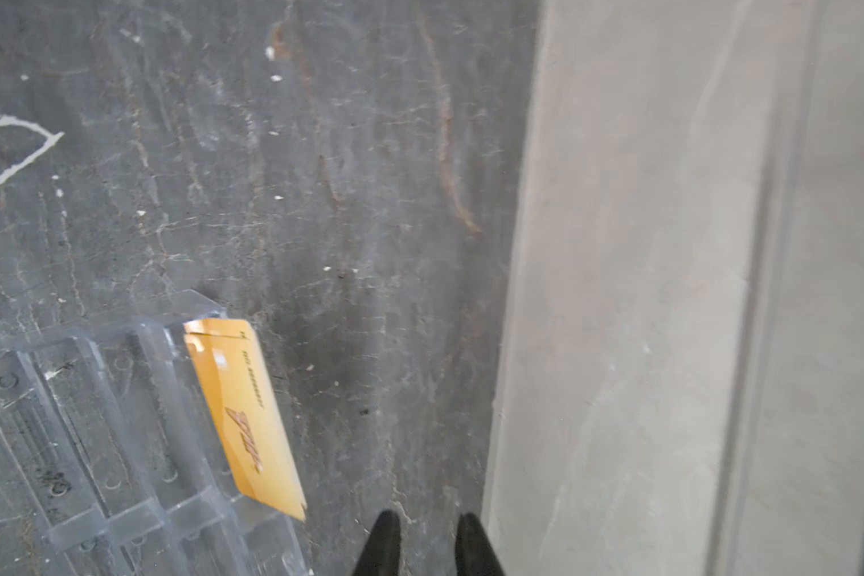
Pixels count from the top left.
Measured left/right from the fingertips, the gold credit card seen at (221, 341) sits 3.6 inches to the left.
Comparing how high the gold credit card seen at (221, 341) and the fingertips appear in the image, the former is higher.
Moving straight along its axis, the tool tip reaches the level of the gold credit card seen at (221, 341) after 3.0 inches.
